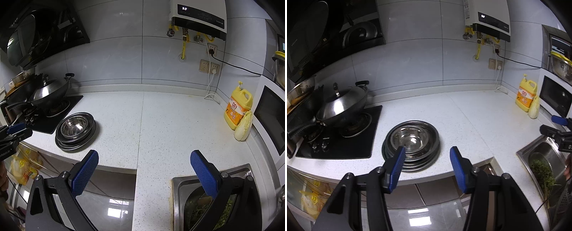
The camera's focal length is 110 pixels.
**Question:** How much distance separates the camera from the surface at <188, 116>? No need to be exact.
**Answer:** 0.55 m

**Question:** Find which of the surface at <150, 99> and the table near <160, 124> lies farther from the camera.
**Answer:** the surface at <150, 99>

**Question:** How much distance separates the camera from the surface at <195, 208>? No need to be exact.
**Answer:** 0.21 m

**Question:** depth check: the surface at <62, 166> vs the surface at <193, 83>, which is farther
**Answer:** the surface at <193, 83>

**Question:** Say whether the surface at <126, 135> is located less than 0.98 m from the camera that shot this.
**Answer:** yes

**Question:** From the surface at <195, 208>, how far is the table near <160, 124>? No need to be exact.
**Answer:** 0.38 m

